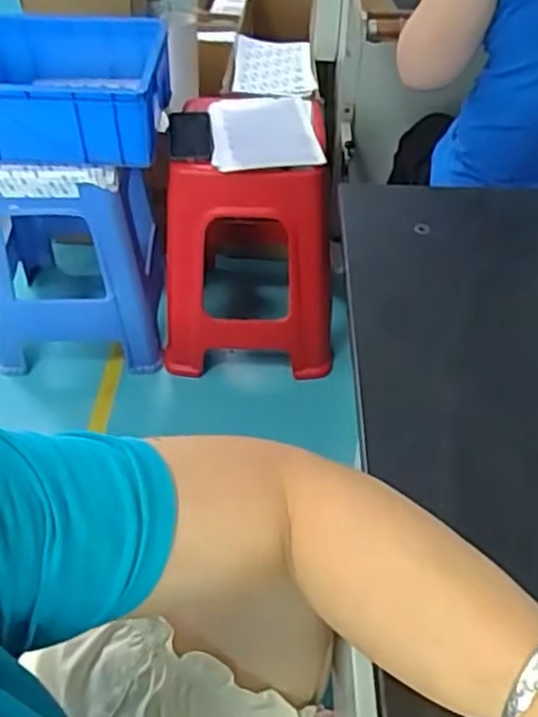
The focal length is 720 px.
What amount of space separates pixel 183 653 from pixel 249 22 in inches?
77.11

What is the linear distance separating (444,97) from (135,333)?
0.76 meters

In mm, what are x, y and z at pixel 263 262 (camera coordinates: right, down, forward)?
(-12, -234, 1755)

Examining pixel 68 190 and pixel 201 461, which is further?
pixel 68 190

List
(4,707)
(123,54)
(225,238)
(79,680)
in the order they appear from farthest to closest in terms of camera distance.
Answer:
(225,238), (123,54), (79,680), (4,707)

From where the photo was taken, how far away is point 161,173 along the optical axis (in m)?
1.56

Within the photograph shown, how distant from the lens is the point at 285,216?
1.25 meters

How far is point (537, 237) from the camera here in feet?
2.01

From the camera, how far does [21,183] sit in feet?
4.08

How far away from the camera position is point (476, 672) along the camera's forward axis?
323 millimetres

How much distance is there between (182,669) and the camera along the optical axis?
464 mm

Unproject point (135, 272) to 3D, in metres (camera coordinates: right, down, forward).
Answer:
(-0.269, -0.173, 1.450)

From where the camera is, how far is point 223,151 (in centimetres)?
122.9

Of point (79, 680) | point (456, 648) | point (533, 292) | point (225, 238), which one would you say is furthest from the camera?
point (225, 238)

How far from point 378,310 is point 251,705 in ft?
0.96

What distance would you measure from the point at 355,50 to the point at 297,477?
1.16 m

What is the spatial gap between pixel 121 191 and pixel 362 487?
106.8 centimetres

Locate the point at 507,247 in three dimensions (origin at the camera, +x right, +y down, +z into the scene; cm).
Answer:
(20.0, -9.3, 60.5)

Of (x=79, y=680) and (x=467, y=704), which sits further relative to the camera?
(x=79, y=680)

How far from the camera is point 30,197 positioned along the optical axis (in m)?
1.26

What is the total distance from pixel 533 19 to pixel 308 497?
0.73 meters

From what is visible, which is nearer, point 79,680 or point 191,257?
point 79,680

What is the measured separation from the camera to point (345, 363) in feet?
5.23
